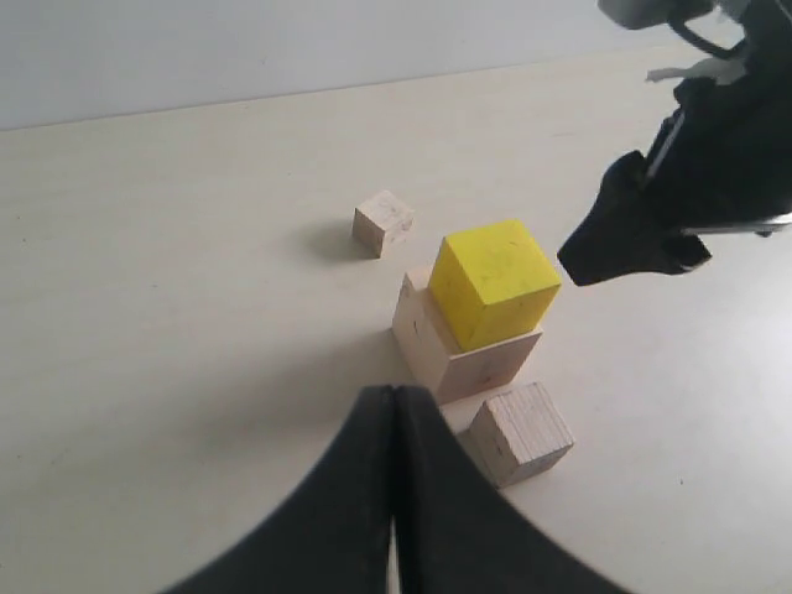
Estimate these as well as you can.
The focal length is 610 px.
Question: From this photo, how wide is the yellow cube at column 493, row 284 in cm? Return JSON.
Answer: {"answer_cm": 8.1}

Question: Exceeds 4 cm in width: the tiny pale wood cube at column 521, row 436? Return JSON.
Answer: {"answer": true}

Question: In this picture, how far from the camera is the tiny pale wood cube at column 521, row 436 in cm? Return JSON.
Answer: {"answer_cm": 41.7}

